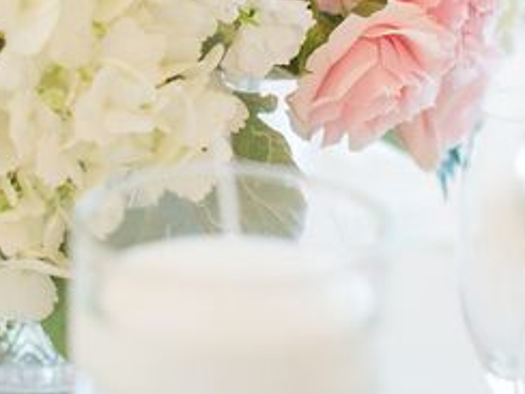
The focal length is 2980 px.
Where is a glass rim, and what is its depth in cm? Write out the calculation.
Location: (224, 169)
Opposite edges: (87, 190), (375, 194)
Size in pixels = √((375 - 87)² + (194 - 190)²) = 288 px
Actual size ≈ 7.9 cm
Distance = focal length · actual size / size in pixels = 2980 · 7.9 / 288 = 81.7 cm
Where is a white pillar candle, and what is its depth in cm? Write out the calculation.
Location: (229, 330)
Opposite edges: (76, 328), (362, 332)
Size in pixels = √((362 - 76)² + (332 - 328)²) = 286 px
Actual size ≈ 7.3 cm
Distance = focal length · actual size / size in pixels = 2980 · 7.3 / 286 = 76.1 cm
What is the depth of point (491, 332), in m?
1.004
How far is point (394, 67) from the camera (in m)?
0.958
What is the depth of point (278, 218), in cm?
82.5
